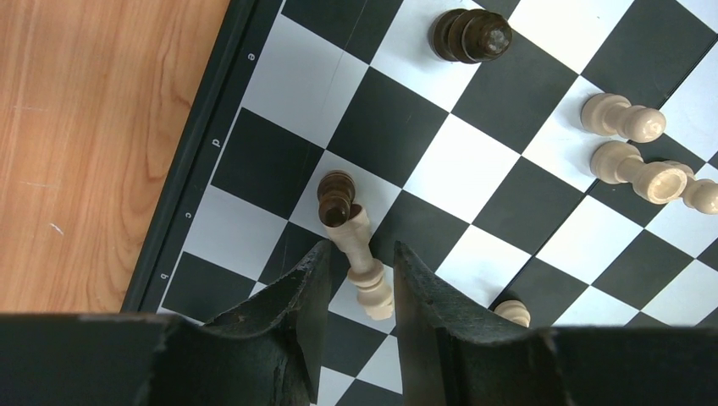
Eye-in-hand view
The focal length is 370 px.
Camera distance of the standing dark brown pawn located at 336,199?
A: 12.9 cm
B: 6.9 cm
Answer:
A
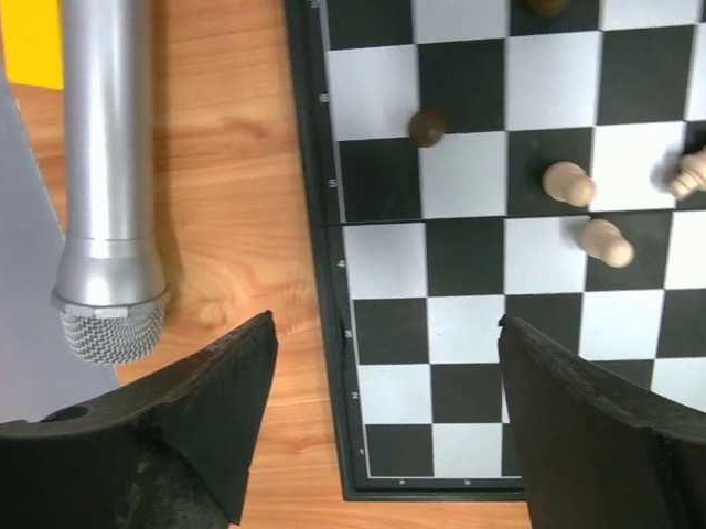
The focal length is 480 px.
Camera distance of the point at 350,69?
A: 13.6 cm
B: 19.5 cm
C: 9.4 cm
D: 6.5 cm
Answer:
B
